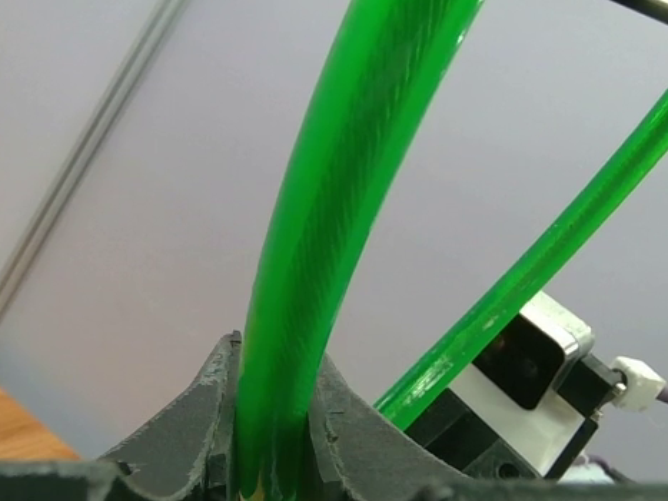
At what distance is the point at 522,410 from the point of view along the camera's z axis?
0.889 feet

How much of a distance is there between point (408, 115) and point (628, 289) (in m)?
0.79

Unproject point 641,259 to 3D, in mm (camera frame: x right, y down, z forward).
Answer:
(373, 13, 789)

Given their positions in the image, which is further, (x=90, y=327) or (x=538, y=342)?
(x=90, y=327)

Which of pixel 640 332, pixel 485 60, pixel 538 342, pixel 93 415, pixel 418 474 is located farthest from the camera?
pixel 93 415

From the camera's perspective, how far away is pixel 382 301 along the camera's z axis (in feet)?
2.81

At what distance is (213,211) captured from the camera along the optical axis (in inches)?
36.48

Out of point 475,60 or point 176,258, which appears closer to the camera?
point 475,60

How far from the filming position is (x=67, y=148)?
95.4 cm

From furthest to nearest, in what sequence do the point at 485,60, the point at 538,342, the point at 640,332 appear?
the point at 485,60 → the point at 640,332 → the point at 538,342

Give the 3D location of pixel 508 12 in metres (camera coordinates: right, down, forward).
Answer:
(0.232, -0.319, 0.867)

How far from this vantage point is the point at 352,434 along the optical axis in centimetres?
8.9

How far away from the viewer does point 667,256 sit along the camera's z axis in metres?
0.78

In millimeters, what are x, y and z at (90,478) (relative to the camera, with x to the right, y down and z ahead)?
(-14, 13, 34)

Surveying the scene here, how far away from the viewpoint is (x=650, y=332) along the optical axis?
777 millimetres

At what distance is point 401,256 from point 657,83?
0.38 m

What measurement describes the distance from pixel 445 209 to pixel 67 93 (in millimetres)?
576

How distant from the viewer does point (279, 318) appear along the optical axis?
9.2 centimetres

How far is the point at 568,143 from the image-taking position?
0.83 m

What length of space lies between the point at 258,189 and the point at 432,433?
2.293ft

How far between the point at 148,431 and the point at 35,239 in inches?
38.99

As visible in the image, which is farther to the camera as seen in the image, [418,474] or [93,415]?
[93,415]

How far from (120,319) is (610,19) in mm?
801
